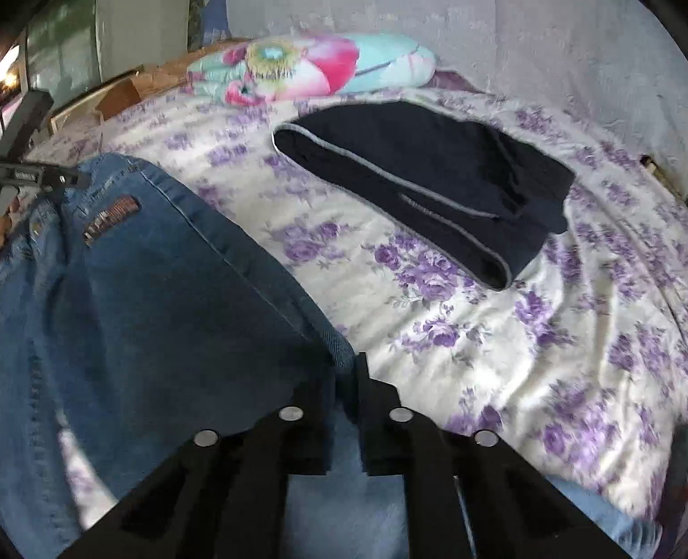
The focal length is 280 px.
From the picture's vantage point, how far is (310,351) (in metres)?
0.126

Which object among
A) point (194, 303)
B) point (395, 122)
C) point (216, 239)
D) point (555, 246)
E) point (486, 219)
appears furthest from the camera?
point (395, 122)

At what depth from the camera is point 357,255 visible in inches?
6.80

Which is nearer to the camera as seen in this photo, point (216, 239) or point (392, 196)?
point (216, 239)

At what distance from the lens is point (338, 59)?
1.106 feet

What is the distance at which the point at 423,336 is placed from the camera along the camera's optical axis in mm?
139

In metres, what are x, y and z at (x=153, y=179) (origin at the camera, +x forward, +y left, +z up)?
(0.188, 0.166, 0.089)

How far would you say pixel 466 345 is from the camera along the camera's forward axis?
138 mm

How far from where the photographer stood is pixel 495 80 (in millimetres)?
394

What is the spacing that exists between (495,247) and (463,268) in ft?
0.088

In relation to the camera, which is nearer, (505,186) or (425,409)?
(425,409)

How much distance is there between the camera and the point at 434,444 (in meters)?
0.061

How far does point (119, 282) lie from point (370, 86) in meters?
0.489

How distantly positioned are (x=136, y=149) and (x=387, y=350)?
0.396 metres

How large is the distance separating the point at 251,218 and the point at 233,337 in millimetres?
101

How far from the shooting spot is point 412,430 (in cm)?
6.8

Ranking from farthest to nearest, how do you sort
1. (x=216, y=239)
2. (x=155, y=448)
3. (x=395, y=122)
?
1. (x=395, y=122)
2. (x=216, y=239)
3. (x=155, y=448)

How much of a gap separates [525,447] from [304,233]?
189mm

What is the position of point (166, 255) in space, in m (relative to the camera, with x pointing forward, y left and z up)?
(0.150, 0.113, 0.016)

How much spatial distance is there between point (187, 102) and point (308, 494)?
603 mm

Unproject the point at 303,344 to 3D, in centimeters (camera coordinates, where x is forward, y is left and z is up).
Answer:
(12.8, 1.9, -3.1)

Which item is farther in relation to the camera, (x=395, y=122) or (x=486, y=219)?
(x=395, y=122)

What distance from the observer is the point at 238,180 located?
224 millimetres
